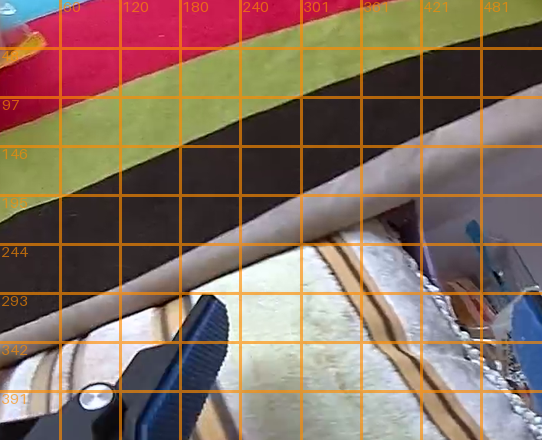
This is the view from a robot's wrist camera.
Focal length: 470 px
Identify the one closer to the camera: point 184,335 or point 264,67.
It looks like point 184,335 is nearer.

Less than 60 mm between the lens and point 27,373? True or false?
false

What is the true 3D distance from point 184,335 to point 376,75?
About 177 mm, straight-line.

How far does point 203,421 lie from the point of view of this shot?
127 mm, roughly.

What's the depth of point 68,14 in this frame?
That's 228 mm.

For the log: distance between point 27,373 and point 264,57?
Straight line: 180 mm.

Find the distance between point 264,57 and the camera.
228 mm, roughly.

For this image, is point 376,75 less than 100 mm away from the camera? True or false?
false

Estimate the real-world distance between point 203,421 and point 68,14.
roughly 217 mm

